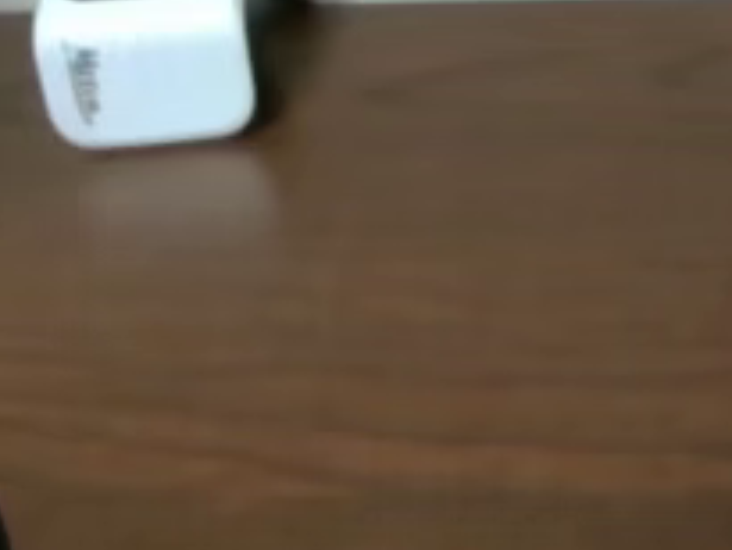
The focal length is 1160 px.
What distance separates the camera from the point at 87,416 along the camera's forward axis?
0.389 m

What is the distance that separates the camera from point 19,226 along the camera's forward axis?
48.7cm

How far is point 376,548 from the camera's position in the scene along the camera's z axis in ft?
1.063

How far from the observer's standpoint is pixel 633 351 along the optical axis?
1.204 feet

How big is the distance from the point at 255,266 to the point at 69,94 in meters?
0.122

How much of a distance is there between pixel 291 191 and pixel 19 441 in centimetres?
14.7

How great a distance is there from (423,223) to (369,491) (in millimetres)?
133

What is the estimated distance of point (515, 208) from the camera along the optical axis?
445mm

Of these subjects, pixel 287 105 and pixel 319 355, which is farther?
pixel 287 105

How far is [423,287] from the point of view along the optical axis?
0.414 meters

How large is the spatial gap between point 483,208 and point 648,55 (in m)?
0.146

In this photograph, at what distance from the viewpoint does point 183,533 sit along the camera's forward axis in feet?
1.118

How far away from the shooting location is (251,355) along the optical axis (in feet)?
1.306

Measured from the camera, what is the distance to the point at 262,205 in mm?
475

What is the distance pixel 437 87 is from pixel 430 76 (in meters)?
0.014

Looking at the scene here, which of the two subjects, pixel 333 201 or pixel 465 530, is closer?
pixel 465 530

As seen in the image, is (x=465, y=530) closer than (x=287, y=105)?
Yes

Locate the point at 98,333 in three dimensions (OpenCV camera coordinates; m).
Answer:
(-0.088, 0.019, 0.421)

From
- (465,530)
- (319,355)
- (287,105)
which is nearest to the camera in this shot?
(465,530)

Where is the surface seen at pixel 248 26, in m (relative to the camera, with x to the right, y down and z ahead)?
(-0.047, -0.104, 0.492)

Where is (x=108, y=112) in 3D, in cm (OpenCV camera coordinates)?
(-10.3, -6.8, 50.2)

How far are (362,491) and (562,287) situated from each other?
0.106m

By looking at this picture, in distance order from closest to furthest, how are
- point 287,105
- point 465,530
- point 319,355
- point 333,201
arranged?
point 465,530 < point 319,355 < point 333,201 < point 287,105
